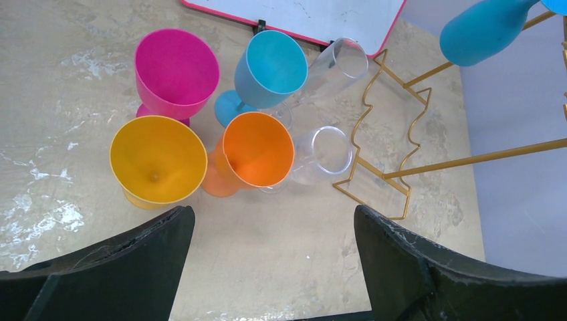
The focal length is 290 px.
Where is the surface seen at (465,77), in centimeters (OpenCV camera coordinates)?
(53.6, -25.7, 85.8)

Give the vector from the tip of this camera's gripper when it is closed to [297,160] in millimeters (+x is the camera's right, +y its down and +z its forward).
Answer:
(20, -29, 201)

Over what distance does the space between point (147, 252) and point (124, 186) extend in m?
0.173

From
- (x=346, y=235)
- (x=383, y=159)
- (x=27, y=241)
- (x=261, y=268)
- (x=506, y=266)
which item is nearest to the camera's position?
(x=27, y=241)

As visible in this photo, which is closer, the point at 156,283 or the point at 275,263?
the point at 156,283

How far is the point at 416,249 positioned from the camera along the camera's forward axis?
0.086 m

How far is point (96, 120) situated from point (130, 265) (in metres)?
0.379

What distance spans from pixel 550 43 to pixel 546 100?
0.140 metres

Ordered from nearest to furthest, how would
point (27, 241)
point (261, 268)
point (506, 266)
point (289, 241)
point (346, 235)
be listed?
point (27, 241)
point (261, 268)
point (289, 241)
point (346, 235)
point (506, 266)

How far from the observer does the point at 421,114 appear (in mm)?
706

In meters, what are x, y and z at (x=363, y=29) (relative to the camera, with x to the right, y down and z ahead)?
(0.152, -0.269, 0.574)

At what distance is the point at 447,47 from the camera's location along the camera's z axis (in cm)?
42.9

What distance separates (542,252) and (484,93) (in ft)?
1.414

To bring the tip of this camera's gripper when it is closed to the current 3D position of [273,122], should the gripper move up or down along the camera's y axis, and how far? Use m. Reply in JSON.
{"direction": "up", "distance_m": 0.071}

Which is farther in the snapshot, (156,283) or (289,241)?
(289,241)

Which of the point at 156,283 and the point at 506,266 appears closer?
the point at 156,283

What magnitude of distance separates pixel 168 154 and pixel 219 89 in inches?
7.40

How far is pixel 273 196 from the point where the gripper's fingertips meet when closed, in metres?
0.340

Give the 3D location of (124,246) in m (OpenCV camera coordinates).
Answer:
(-0.051, 0.026, 0.089)

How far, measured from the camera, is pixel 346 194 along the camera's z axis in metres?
0.557

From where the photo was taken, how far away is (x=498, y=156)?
0.380 m

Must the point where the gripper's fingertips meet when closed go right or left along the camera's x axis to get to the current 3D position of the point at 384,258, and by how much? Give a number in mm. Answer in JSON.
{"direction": "right", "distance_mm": 43}

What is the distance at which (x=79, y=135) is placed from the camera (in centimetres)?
37.6

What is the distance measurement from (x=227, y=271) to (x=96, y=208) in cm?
19.7

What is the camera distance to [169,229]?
0.117 m

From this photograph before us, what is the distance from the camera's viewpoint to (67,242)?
13.69 inches

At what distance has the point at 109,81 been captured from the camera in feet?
1.328
